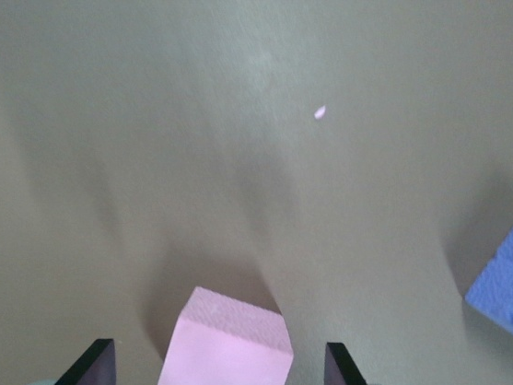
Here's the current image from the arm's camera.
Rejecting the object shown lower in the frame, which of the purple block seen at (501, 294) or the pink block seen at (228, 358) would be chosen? the purple block
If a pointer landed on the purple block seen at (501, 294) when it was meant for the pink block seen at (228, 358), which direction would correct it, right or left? left
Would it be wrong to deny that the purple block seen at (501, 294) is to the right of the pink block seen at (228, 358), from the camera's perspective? yes
